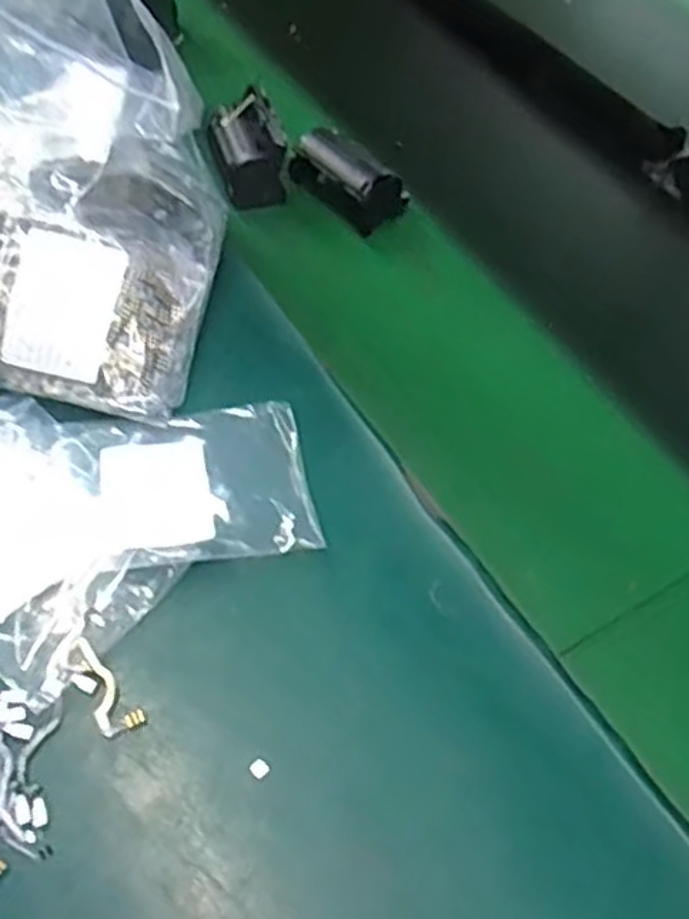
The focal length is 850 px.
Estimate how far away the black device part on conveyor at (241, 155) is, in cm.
54.6
